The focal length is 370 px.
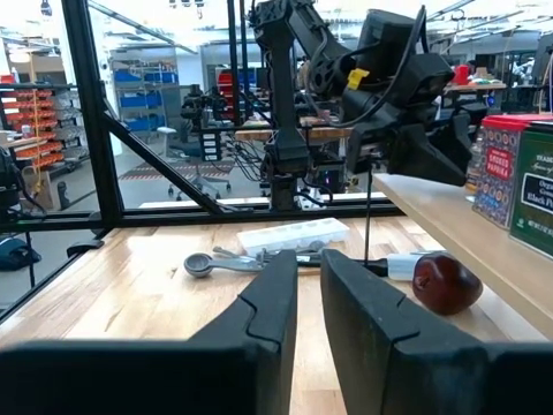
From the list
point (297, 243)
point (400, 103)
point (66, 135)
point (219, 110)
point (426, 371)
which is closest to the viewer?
point (426, 371)

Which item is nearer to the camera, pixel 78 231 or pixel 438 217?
pixel 438 217

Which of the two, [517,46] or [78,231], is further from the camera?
[517,46]

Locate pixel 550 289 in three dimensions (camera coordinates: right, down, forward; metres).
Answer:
(0.147, 0.044, 0.200)

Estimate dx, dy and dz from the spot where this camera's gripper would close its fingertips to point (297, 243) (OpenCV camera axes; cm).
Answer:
(2.5, 4.1, 50.5)

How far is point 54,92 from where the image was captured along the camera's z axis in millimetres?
3907

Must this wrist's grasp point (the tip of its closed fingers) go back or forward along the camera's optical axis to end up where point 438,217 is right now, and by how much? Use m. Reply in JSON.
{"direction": "forward", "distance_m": 0.205}

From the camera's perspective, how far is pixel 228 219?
2.505 ft

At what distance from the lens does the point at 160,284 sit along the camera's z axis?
529 mm

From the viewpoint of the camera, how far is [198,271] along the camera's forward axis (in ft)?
1.746

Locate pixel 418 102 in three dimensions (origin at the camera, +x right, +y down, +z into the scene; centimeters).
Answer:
(15.6, -11.6, 41.1)

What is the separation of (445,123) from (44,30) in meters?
5.158

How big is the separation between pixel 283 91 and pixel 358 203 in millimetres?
287

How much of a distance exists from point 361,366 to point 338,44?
21.05 inches

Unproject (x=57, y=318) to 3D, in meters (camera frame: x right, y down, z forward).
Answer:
(-0.270, 0.137, 0.454)

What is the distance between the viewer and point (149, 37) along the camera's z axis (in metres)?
4.460

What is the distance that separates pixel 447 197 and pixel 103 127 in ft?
2.008

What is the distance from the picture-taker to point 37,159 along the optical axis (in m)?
3.576

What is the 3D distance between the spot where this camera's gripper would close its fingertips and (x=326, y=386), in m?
0.271

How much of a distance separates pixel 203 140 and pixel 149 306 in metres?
3.166

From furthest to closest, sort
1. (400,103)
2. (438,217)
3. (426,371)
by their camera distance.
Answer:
1. (400,103)
2. (438,217)
3. (426,371)

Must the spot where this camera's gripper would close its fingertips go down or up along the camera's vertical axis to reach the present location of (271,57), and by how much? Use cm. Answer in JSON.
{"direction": "up", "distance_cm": 29.2}

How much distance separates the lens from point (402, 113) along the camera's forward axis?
15.69 inches

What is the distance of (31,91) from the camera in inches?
144.16

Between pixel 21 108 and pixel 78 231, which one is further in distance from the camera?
pixel 21 108

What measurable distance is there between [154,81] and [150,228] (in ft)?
14.145

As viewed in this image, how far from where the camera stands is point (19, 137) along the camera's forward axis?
11.555ft
